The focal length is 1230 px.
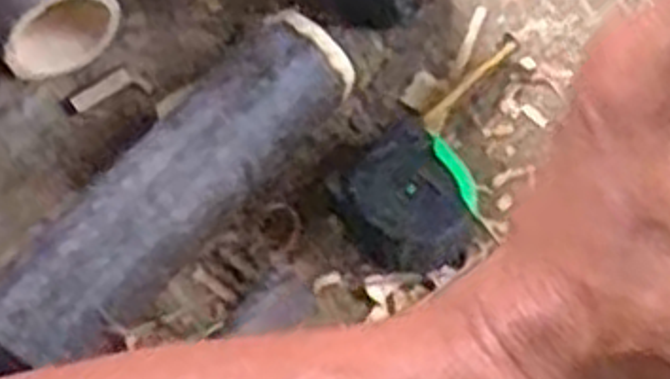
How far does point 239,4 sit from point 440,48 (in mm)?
134

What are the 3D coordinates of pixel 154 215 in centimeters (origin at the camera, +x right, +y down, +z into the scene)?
(-9.8, 1.5, 70.4)

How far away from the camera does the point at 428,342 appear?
30.5 cm

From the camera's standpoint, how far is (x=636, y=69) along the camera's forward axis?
0.27 m

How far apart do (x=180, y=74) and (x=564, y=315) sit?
571 millimetres

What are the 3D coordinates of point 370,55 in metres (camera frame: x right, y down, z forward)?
(0.024, -0.088, 0.823)

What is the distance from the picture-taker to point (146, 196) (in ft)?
2.30

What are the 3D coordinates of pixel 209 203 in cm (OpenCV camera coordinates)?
(-7.1, 0.9, 72.8)

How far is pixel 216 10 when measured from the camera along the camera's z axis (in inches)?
33.05

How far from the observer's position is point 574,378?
11.22 inches

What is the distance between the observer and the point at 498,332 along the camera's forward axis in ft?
0.98

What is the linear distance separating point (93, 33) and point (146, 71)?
4.14 inches

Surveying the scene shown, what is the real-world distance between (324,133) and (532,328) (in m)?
0.49

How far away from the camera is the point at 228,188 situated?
2.397ft

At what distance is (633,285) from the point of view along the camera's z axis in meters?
0.27

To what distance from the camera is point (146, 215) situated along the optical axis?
2.305ft

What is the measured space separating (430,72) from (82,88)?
8.76 inches
